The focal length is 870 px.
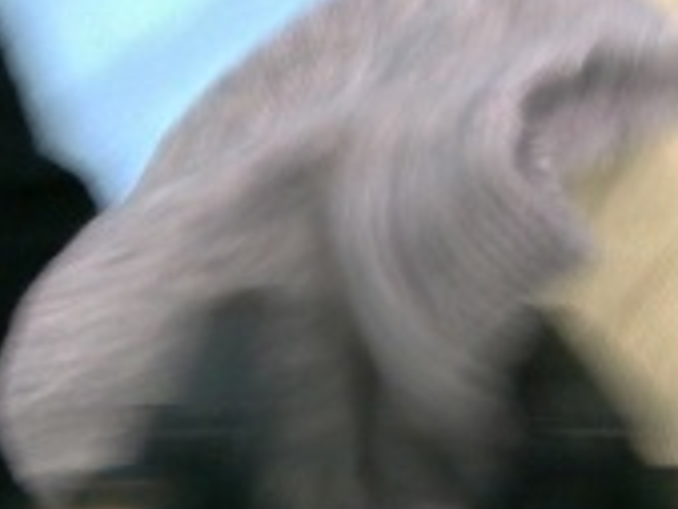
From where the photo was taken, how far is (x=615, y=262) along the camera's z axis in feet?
0.439

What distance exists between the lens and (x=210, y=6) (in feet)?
0.461

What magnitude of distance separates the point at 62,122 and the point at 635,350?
0.313ft

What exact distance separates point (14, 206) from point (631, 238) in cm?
8.9

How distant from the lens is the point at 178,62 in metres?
0.139

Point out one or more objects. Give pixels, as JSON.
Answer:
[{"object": "grey ribbed-knit sock", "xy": [383, 246]}]

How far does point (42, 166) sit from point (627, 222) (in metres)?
0.084

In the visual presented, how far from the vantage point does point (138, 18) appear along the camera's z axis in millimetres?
138

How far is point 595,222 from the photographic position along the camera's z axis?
0.418 ft

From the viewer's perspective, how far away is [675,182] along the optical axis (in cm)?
12.8

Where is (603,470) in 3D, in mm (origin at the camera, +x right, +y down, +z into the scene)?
(22, 18, 72)

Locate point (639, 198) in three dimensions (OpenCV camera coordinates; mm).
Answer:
(43, -8, 127)

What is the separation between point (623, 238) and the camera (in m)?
0.133

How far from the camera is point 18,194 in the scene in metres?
0.116
